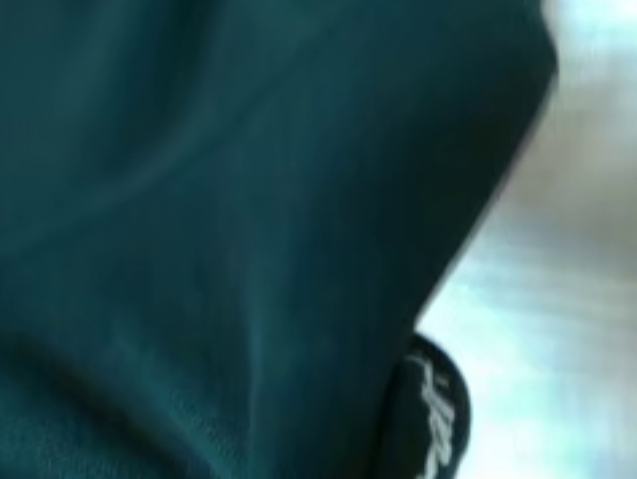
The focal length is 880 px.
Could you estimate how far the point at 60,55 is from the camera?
0.341 metres

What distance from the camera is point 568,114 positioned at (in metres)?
0.308

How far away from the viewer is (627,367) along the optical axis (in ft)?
1.047

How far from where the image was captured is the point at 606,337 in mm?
319

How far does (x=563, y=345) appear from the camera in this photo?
1.066 feet
